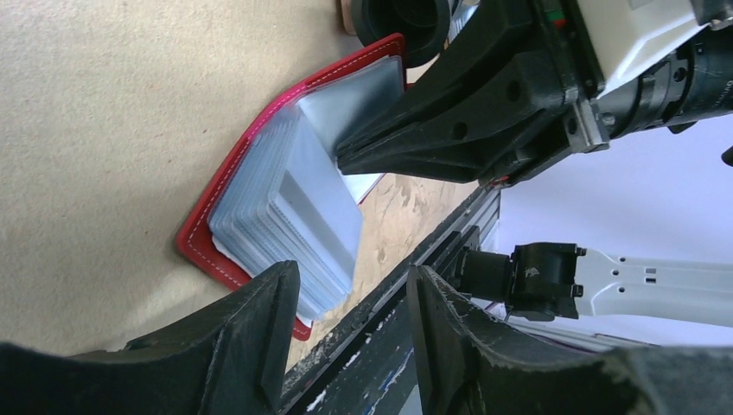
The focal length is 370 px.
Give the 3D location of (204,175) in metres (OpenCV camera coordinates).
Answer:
(-0.069, -0.014, 0.154)

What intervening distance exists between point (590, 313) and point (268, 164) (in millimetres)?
388

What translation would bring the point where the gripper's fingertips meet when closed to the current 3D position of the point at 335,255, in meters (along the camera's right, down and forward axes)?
(-0.012, 0.001, 0.055)

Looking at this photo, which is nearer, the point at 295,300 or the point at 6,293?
the point at 6,293

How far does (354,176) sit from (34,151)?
16.5 cm

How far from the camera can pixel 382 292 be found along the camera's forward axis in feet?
1.072

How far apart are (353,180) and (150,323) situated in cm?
14.3

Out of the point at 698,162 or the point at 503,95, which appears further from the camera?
the point at 698,162

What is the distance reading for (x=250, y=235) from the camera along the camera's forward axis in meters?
0.154

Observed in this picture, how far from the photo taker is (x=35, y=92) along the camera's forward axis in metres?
0.104

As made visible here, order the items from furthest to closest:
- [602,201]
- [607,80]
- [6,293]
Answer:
[602,201]
[607,80]
[6,293]

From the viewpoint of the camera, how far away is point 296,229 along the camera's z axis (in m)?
0.167

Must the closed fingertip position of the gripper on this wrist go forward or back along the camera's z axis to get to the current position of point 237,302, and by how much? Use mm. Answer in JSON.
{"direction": "back", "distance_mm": 50}

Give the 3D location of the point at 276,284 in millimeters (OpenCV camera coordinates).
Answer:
(-31, 24, 120)

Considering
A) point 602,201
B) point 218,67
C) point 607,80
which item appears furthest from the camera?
point 602,201

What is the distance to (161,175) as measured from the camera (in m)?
0.138

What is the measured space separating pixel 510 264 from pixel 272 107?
380 mm

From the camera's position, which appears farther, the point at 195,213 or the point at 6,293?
the point at 195,213

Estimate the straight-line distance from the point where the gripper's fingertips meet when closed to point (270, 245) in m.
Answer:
0.040

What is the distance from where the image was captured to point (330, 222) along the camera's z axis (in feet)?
0.655

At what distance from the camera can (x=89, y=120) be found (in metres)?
0.116

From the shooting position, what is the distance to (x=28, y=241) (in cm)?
10.6

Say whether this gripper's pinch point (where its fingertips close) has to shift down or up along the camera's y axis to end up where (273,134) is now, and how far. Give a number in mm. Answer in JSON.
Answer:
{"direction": "up", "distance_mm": 59}

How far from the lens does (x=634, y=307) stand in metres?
0.376

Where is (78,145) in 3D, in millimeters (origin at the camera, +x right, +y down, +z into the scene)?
(-91, -20, 114)

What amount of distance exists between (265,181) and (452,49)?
0.327 feet

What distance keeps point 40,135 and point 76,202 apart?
22 mm
